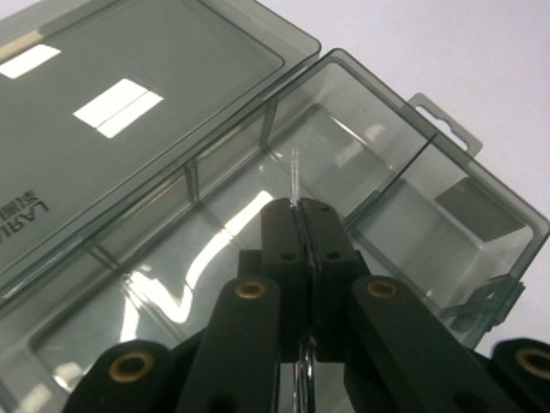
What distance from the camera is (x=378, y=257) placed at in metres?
0.193

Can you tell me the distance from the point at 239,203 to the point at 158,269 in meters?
0.050

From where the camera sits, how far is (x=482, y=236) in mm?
200

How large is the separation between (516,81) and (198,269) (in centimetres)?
24.2

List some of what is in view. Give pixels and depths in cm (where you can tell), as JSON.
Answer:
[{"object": "small wire ring", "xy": [306, 379]}, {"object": "smoky plastic organizer box", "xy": [411, 214], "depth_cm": 20.5}]

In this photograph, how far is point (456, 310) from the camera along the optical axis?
0.181 meters

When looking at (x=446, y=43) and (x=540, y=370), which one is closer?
(x=540, y=370)

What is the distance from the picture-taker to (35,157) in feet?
0.589

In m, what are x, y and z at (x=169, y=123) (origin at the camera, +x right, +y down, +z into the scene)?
(-0.057, -0.045, 0.199)

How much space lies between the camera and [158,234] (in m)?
0.175

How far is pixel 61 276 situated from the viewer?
0.475ft

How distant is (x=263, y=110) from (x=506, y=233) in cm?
13.1

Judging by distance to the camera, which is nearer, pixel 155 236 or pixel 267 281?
pixel 267 281

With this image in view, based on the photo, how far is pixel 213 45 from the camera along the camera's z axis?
223 mm

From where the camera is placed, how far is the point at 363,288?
0.072m

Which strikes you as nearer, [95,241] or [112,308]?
[95,241]

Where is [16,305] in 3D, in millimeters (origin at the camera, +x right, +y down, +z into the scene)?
(-93, 36, 129)

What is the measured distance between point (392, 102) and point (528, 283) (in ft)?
0.401
